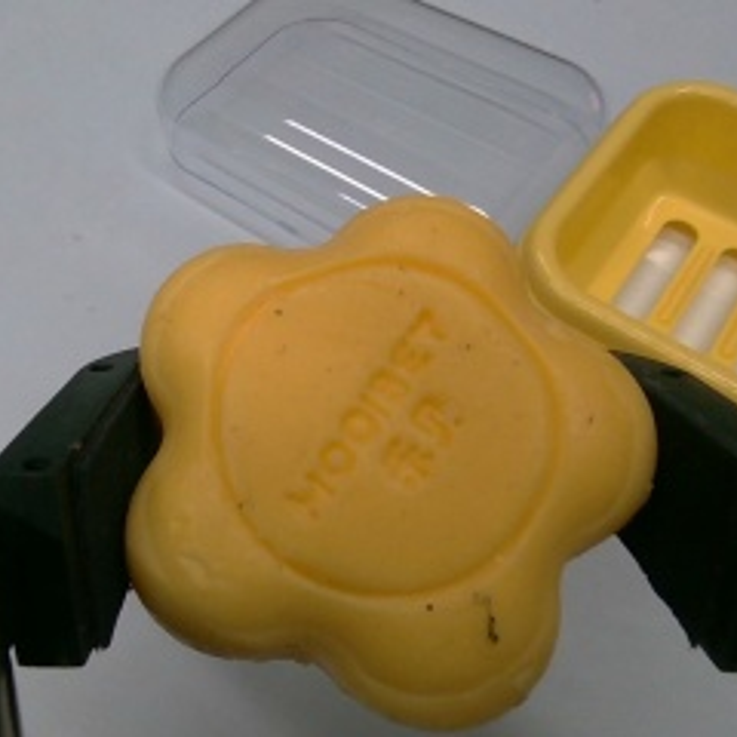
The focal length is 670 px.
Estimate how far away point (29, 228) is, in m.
0.22
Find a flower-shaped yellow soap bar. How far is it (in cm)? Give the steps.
Location: (406, 452)
Edge pixels: (142, 358), (615, 530)
Apparent size = √((615 − 142)² + (530 − 358)²) = 503 px
Physical size ≈ 5.6 cm
Depth = focal length × physical size / apparent size = 670 × 5.6 / 503 = 7.5 cm
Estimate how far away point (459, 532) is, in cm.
6.7
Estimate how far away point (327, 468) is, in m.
0.07
